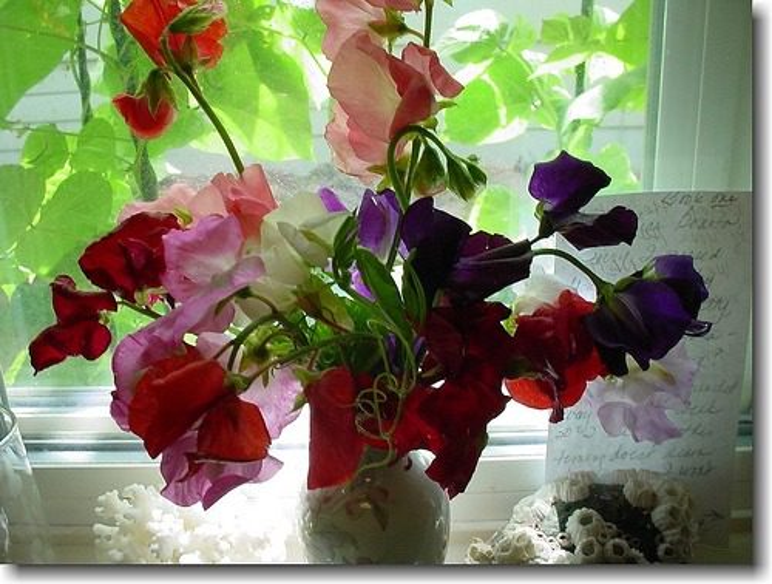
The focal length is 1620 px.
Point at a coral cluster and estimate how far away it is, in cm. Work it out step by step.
Pixel: (596, 522)
Opposite edges: (470, 544), (692, 510)
Size in pixels = sqrt((692 - 470)**2 + (544 - 510)**2) = 225 px
Actual size ~ 12.3 cm
Depth = focal length * actual size / size in pixels = 1620 * 12.3 / 225 = 88.6 cm
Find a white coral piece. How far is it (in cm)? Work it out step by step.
Pixel: (184, 530)
Opposite edges: (94, 524), (286, 536)
Size in pixels = sqrt((286 - 94)**2 + (536 - 524)**2) = 192 px
Actual size ~ 10.6 cm
Depth = focal length * actual size / size in pixels = 1620 * 10.6 / 192 = 89.4 cm
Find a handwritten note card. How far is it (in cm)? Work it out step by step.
Pixel: (714, 351)
Opposite edges: (695, 193), (701, 539)
Size in pixels = sqrt((701 - 695)**2 + (539 - 193)**2) = 346 px
Actual size ~ 19.3 cm
Depth = focal length * actual size / size in pixels = 1620 * 19.3 / 346 = 90.4 cm
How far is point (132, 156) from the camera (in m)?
0.96
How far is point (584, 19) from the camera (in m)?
0.93
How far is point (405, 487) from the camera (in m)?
0.82
